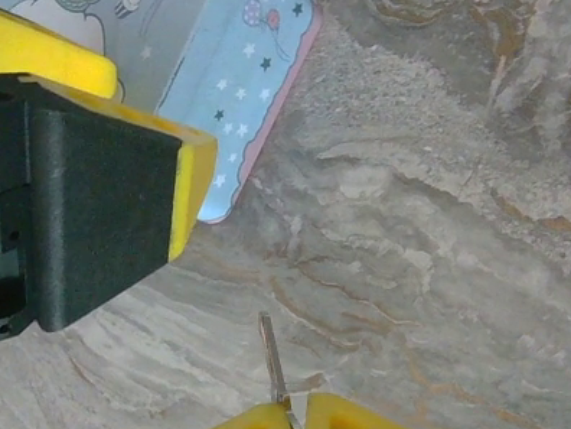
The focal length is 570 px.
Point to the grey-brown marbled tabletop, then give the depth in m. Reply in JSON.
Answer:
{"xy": [519, 159], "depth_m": 0.219}

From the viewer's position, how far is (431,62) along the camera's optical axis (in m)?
0.246

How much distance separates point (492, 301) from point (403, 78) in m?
0.105

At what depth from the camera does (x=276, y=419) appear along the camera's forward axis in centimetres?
8.4

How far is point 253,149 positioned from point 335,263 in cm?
6.9

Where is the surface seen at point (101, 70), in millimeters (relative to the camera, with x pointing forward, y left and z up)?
(209, 68, 53)

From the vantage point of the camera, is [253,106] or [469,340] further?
[253,106]

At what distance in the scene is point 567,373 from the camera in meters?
0.194

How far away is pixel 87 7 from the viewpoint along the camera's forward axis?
247mm

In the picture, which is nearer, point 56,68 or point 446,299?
point 56,68

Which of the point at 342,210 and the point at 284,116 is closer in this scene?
the point at 342,210

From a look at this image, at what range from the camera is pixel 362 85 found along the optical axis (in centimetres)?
26.1

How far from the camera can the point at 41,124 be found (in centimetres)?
11.4

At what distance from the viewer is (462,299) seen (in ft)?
0.714

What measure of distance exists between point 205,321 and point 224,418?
0.151 ft

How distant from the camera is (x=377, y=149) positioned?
250 mm

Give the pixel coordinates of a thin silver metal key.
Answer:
(276,366)

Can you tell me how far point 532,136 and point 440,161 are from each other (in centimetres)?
3.7

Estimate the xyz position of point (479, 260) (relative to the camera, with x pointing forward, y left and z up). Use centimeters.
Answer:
(21.8, -7.5, -1.8)
